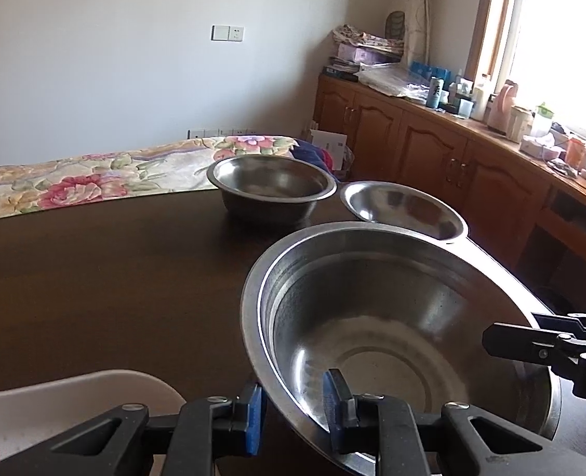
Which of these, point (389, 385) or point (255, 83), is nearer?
point (389, 385)

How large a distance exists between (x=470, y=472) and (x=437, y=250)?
168mm

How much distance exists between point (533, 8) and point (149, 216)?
197.3cm

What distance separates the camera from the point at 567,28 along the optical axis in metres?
1.246

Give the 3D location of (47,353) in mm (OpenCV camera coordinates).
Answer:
(-162, 69, 211)

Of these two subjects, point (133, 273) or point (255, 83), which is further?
point (255, 83)

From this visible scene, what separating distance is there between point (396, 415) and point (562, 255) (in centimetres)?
158.9

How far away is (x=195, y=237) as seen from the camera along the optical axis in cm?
35.4

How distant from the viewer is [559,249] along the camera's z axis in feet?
4.103

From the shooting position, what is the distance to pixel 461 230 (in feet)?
1.192

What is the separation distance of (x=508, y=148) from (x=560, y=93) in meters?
0.594

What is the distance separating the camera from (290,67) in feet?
6.751

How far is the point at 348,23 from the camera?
2.038 meters

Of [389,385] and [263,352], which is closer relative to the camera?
[263,352]

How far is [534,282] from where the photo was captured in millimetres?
1307

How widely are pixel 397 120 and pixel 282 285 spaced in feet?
5.362

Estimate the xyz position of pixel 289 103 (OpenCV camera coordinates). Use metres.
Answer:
(-0.024, -0.783, 2.168)

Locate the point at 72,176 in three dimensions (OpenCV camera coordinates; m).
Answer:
(-0.673, -0.211, 1.060)

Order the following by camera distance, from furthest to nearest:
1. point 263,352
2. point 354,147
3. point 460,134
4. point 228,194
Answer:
point 354,147 > point 460,134 > point 228,194 > point 263,352

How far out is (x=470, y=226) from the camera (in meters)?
1.367

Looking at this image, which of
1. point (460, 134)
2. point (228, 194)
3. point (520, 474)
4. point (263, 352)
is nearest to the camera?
point (520, 474)

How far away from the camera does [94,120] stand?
5.716 feet

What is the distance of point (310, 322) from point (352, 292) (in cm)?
2.9
